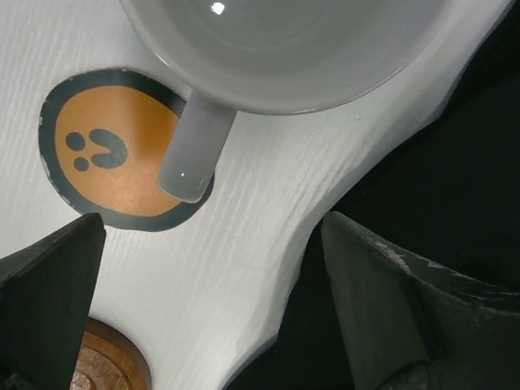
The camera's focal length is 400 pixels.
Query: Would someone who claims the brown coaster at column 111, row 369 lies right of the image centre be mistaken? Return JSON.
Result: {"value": "yes"}
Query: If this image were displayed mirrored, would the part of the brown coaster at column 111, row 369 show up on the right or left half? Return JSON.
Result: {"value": "right"}
